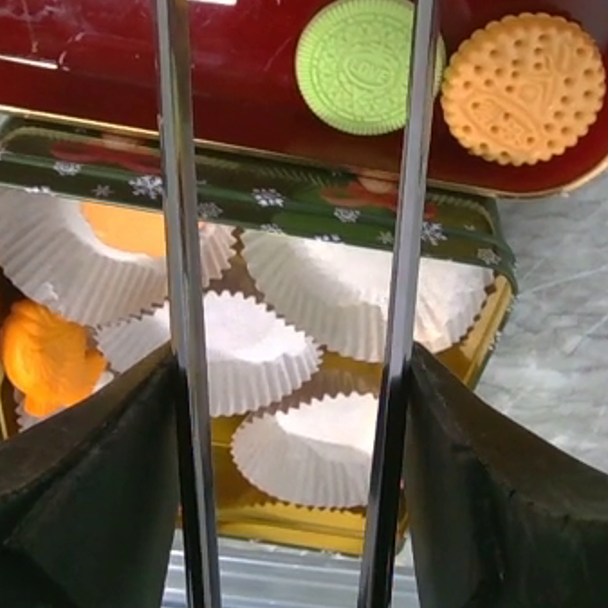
Question: To have a horizontal scan of the image reach the tan cookie located at column 524, row 87 only after the green cookie located at column 363, row 62, should it begin at the right or left edge?
Answer: Left

Question: If the tan cookie located at column 524, row 87 were removed, would the number of items to the left of the gripper, from the camera's view, go down?
Answer: No

